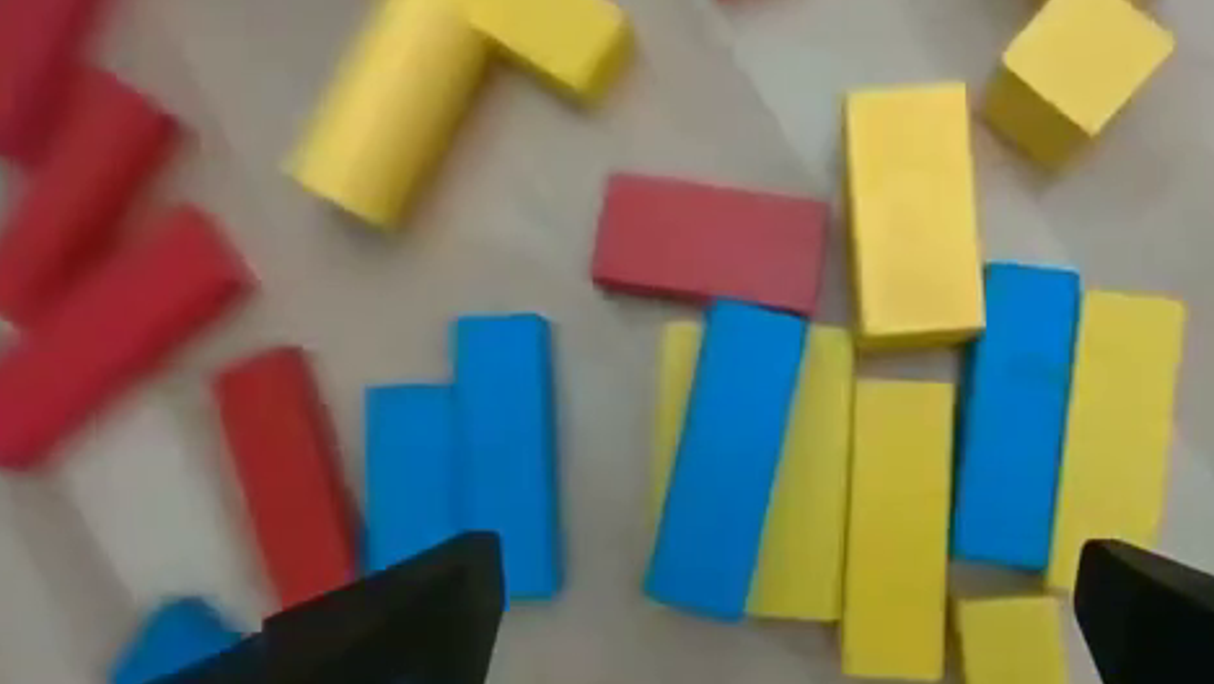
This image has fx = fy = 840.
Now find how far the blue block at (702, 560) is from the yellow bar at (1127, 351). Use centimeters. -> Straight line: 11.9 cm.
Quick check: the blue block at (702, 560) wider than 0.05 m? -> No
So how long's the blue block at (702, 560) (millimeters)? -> About 76 mm.
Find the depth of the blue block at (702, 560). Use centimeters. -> Roughly 20.4 cm from the viewpoint.
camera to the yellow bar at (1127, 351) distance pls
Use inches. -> It's roughly 8.3 in from the lens.
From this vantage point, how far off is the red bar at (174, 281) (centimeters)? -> It's 23.9 cm away.
